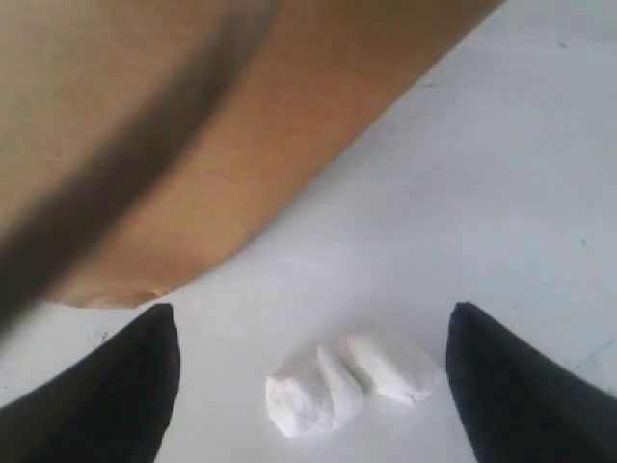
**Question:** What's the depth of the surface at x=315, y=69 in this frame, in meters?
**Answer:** 0.103 m

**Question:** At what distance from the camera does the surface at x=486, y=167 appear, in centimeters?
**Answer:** 23.8 cm

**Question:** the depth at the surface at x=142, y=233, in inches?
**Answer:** 6.1 in

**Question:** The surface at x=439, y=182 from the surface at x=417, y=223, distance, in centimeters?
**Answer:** 3.1 cm

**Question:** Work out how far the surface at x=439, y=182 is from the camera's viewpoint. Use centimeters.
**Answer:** 23.4 cm

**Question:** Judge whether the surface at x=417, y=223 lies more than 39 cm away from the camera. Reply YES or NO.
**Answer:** NO

